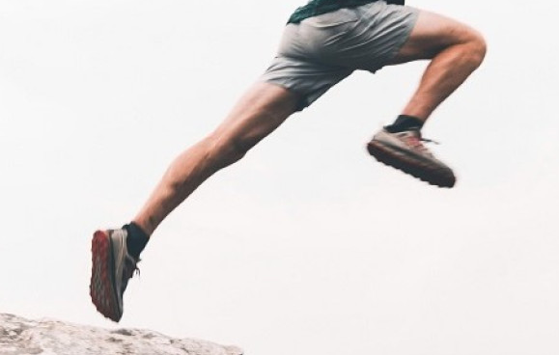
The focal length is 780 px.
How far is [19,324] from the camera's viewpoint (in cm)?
441

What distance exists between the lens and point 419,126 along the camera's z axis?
14.8ft

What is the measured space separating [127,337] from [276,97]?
64.4 inches

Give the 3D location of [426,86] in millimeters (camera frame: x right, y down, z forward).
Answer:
(864, -541, 4555)

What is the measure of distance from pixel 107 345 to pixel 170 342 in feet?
1.62

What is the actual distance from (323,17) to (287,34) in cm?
29

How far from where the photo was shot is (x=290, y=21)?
15.5 ft

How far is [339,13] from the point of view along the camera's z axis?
14.6ft

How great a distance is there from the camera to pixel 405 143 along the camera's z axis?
14.4 ft

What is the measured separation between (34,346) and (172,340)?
3.08ft

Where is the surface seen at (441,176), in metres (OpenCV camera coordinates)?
(0.91, -0.01, 4.39)

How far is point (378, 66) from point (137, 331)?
2.16m

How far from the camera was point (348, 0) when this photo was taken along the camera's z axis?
14.6ft

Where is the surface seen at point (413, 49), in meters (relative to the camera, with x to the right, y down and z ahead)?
(0.80, -0.76, 4.58)

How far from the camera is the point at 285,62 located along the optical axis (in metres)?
4.67

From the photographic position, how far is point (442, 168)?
4.35 m

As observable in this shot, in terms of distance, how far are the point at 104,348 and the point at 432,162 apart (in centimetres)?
206

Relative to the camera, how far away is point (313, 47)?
4.55 meters
